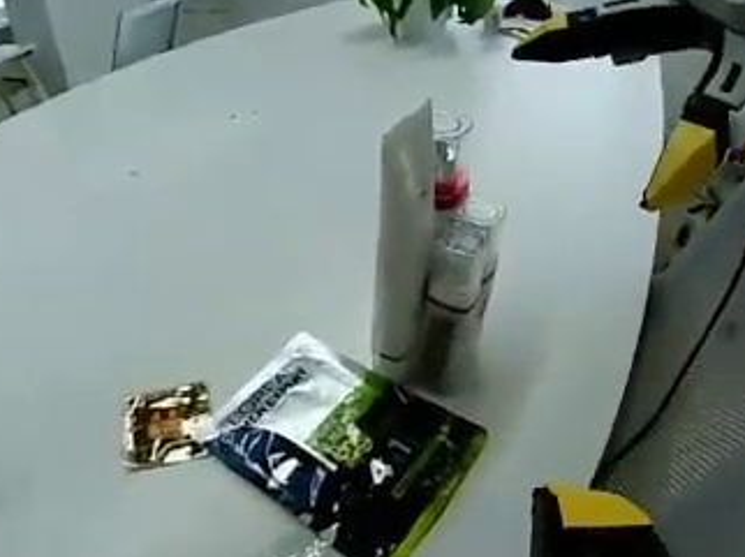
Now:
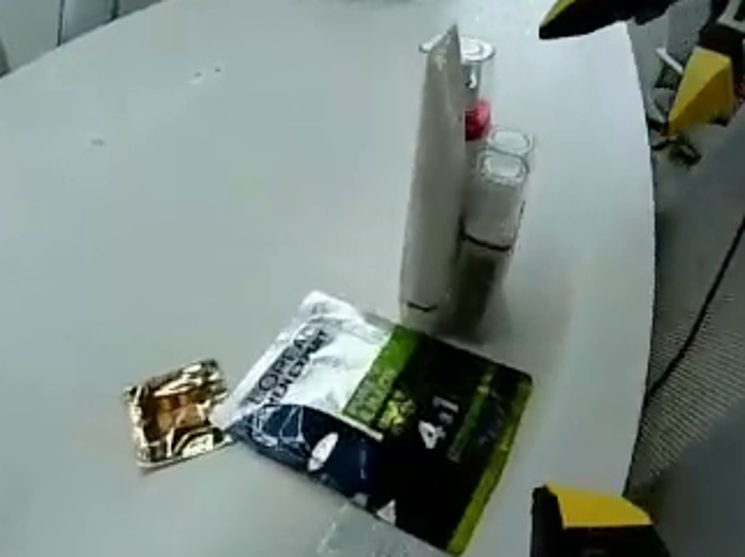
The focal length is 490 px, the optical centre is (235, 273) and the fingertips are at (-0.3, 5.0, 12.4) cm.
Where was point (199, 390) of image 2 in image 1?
[187, 407]
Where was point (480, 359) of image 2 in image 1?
[440, 409]
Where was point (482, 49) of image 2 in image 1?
[460, 125]
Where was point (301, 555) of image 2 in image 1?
out of view
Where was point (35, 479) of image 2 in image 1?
[35, 468]
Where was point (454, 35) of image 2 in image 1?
[427, 113]
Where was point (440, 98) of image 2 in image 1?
[400, 176]
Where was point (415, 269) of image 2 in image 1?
[383, 323]
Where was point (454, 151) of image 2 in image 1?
[419, 221]
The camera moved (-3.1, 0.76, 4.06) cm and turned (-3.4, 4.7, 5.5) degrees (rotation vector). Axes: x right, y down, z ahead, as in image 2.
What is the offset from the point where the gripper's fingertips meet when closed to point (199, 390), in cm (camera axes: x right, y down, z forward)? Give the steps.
Same point in image 1: (187, 407)
Lens distortion: small
With the camera's turn undone = (187, 407) rotated by (3.4, -4.7, -5.5) degrees = (159, 383)
Disparity in x = 159 - 199 = -40 px
Pixels from centre = 159 - 235 = -76 px
Depth = (focal length * move right - pixels from centre * move ahead) / disparity = (490 * (-3.1) - (-76) * 4.06) / (-40) = (-1519 - (-308.56)) / (-40) = -1210.44 / (-40) = 30.3 cm
Right of the camera ~ -2.2 cm
Down from the camera ~ 7.4 cm
From the fingertips = (right, down, depth) - fingertips = (-2.2, 7.4, 30.3) - (-0.3, 5.0, 12.4) = (-1.9, 2.4, 17.9) cm
Between the fingers? no
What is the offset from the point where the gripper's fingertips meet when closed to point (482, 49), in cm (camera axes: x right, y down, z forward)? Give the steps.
Same point in image 1: (460, 125)
Lens distortion: too large to triangulate
Estimated depth ~ 21.6 cm
Right of the camera ~ 13.1 cm
Down from the camera ~ -11.9 cm
From the fingertips = (right, down, depth) - fingertips = (13.1, -11.9, 21.6) - (-0.3, 5.0, 12.4) = (13.4, -16.9, 9.2) cm
Between the fingers? no
